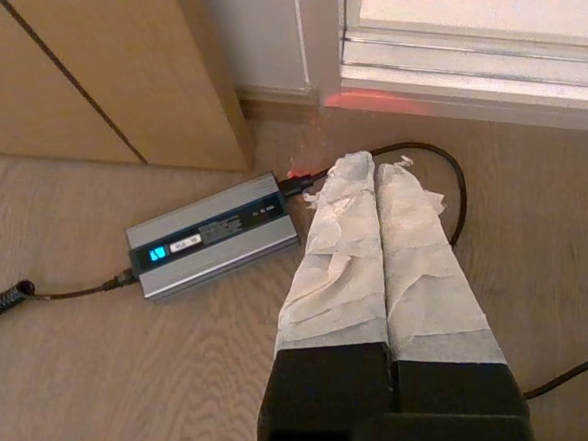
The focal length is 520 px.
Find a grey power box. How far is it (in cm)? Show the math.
Pixel: (191, 245)
Edge pixels: (132, 269), (286, 208)
Apparent span = √((286 − 132)² + (269 − 208)²) = 166 px
True span ≈ 22.2 cm
Depth = focal length × true span ÷ apparent span = 520 × 22.2 ÷ 166 = 69.5 cm
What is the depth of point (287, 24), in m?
0.640
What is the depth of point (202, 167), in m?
0.778
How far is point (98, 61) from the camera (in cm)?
52.8
